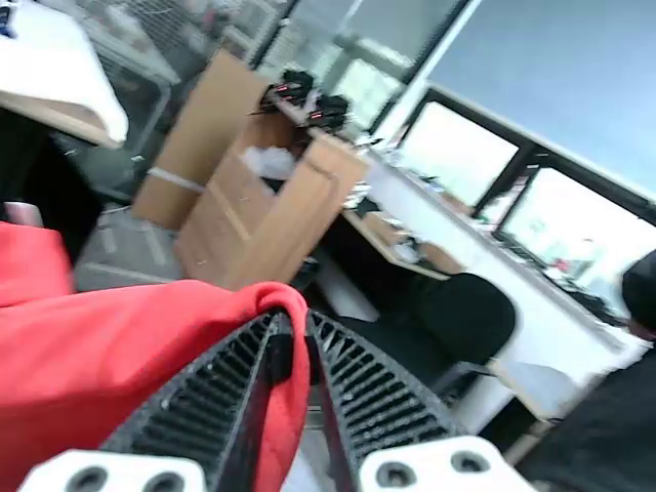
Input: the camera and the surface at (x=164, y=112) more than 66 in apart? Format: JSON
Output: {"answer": true}
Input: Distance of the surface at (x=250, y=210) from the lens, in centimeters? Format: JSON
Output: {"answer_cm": 180.6}
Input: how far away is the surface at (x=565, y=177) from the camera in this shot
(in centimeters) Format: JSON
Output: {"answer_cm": 198.8}
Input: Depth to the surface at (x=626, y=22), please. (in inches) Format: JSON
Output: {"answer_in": 71.1}
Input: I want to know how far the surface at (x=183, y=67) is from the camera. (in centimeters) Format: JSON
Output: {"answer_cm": 219.6}
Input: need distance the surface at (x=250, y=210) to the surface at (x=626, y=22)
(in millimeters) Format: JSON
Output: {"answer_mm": 1636}
